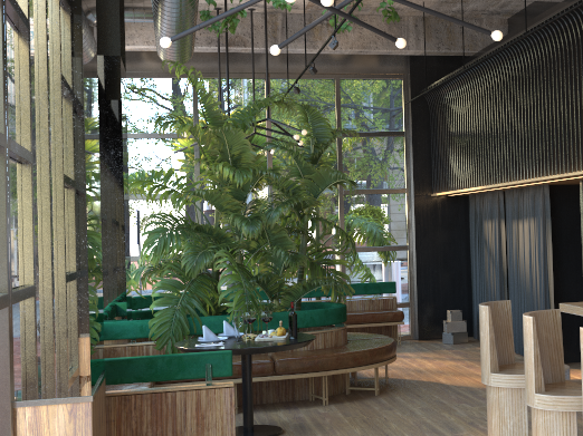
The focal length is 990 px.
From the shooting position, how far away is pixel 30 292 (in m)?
5.46

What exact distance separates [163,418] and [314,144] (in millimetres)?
4409

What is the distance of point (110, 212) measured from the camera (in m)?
9.46

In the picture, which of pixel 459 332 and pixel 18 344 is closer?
pixel 18 344

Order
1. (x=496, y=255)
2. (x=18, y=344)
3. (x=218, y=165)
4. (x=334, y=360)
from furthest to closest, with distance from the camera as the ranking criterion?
(x=496, y=255)
(x=218, y=165)
(x=334, y=360)
(x=18, y=344)

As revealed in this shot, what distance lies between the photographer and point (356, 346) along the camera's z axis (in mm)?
9627

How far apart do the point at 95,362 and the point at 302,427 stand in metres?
2.82

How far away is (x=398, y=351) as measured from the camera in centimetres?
1275

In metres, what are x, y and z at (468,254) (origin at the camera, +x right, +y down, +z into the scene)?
(2.51, 0.53, 13.95)

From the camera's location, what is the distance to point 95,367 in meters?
5.81

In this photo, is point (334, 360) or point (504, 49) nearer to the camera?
point (334, 360)

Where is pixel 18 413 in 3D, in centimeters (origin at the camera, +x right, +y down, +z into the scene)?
(-138, 101, 545)

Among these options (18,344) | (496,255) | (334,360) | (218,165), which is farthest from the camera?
(496,255)

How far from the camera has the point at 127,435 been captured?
6.49m

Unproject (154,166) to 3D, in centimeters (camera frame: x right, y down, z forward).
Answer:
(-179, -69, 1373)

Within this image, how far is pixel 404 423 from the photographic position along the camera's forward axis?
8.11 meters

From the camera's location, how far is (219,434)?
6555 millimetres

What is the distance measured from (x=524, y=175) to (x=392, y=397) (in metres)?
2.68

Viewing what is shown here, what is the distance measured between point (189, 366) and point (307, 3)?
7029 mm

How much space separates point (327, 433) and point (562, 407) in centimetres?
325

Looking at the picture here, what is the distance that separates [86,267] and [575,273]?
22.6ft

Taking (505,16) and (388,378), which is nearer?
(388,378)

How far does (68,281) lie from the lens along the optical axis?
216 inches
